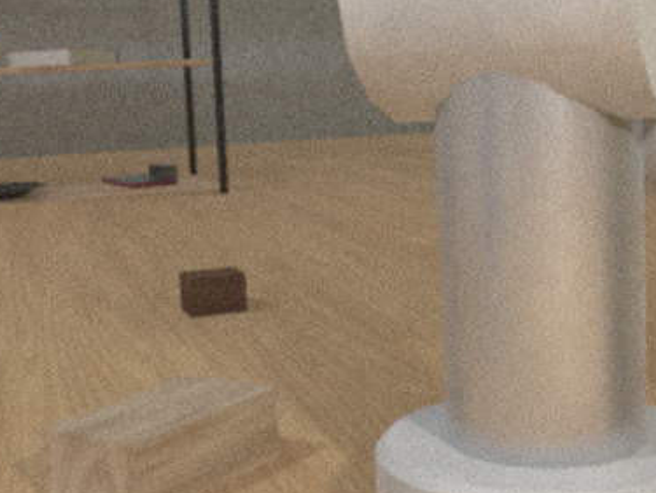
Quick check: how far is the block at (212,292) from the spot at (492,184) (millimetres)?
Answer:
Roughly 474 millimeters.
What is the distance between the camera and the spot at (424,467) (millimetres)?
Answer:
Depth: 405 millimeters.
Is the distance from the camera to the spot at (487,423) smaller than the distance from the camera to the block at (212,292)? (yes/no)
Answer:
yes
Is the spot at (223,212) out past 3000 millimeters from the camera? (yes/no)
Answer:
no
Let me know the depth of the spot at (513,93). (in millimetres)
Answer:
382 millimeters or so.
Depth of the spot at (593,214) from the viewer (millimetres)?
Answer:
It's 387 millimeters away.
Distance of the spot at (513,93) relative to the spot at (223,212) (millimetres)?
Answer:
1102 millimeters or so.
